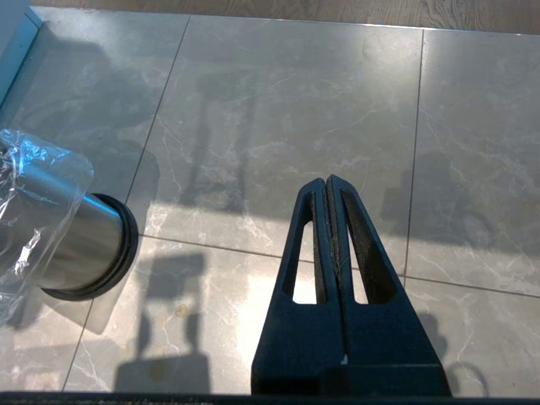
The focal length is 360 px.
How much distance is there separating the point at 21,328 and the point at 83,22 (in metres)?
0.77

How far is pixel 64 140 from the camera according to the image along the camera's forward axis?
2.857 feet

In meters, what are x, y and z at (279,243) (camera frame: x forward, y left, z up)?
(0.703, -0.021, -0.081)

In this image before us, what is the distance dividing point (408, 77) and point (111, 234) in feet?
2.29

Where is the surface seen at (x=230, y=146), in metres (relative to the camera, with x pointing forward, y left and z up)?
(0.797, 0.083, 0.120)

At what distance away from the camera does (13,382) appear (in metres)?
0.71

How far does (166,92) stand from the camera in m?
0.87

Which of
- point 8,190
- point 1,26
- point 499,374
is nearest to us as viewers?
point 8,190

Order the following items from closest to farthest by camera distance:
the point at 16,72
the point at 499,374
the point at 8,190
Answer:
the point at 8,190
the point at 499,374
the point at 16,72

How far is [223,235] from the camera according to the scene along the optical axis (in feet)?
2.40

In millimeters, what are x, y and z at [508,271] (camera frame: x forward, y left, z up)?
(613, -428, -125)

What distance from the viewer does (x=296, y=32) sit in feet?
2.88

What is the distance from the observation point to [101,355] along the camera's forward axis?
2.278 feet

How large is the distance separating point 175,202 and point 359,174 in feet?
1.26

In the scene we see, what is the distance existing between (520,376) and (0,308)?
77.4cm

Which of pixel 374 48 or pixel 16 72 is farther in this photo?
pixel 16 72

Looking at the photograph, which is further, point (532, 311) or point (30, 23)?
point (30, 23)

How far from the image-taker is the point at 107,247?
69.8cm

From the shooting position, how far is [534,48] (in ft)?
2.48

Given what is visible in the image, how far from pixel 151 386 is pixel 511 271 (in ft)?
2.23

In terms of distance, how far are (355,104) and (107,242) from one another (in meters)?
0.57

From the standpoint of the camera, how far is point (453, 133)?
28.35 inches

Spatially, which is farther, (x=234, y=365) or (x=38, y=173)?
(x=234, y=365)
